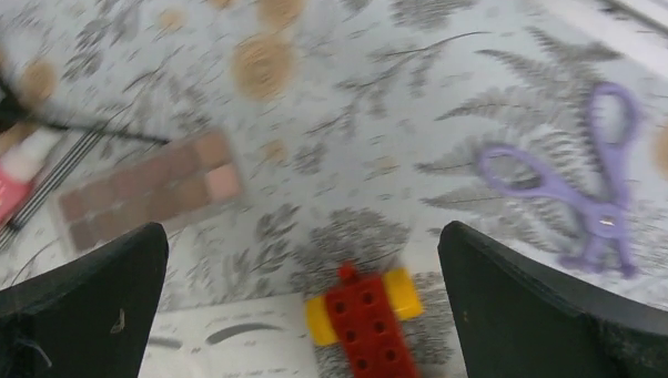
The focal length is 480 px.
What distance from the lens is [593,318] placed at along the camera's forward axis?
0.254 ft

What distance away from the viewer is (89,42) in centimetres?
30.4

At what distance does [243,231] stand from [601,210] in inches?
7.93

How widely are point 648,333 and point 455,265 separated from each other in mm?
73

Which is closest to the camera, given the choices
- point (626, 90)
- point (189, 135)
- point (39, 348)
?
point (39, 348)

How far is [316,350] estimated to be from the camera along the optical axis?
291 mm

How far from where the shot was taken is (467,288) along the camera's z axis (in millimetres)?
127

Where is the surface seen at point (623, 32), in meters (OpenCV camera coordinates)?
(0.151, -0.082, 0.257)

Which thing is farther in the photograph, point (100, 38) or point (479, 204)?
point (100, 38)

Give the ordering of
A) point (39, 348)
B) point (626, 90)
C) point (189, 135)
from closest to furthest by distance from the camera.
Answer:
point (39, 348) → point (626, 90) → point (189, 135)

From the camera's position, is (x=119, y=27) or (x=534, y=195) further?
(x=119, y=27)

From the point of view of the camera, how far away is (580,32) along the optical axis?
0.26 metres

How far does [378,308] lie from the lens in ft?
0.84

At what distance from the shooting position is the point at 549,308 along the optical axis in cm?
8.6

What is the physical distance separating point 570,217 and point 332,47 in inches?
6.41

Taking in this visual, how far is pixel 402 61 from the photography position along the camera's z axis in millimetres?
275

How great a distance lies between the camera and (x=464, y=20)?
0.27 m

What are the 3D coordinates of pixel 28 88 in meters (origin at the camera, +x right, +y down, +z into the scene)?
(-0.210, -0.069, 0.313)

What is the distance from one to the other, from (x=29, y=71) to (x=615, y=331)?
361mm

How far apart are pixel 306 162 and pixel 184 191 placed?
7.9 centimetres

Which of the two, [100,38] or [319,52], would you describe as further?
[100,38]

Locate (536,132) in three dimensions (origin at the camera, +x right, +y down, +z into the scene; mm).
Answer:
(109, -31, 266)

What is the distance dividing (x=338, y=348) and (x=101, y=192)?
0.591ft
